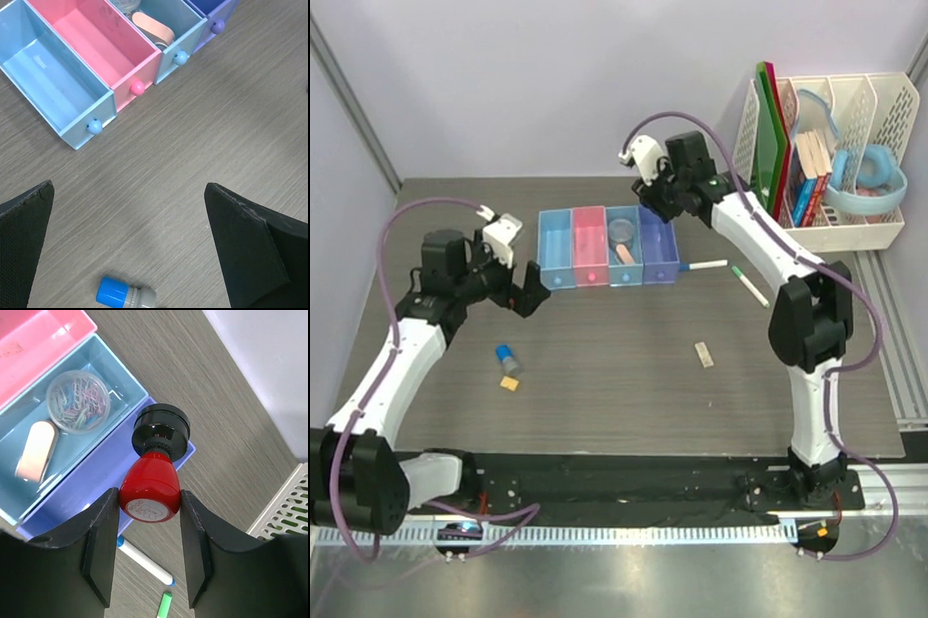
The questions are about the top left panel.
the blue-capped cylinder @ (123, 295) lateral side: Left.
